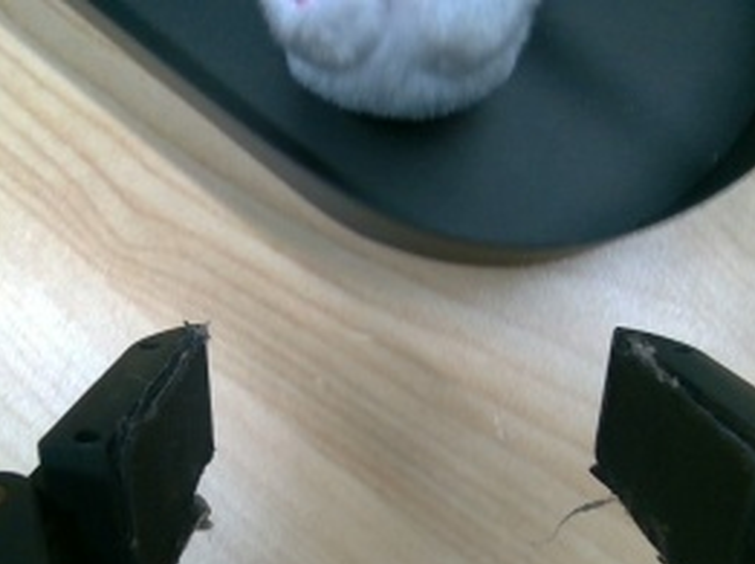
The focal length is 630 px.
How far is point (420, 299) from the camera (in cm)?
15.9
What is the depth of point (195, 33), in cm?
15.9
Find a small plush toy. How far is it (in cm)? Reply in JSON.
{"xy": [400, 59], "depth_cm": 13.2}
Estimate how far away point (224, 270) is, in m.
0.159
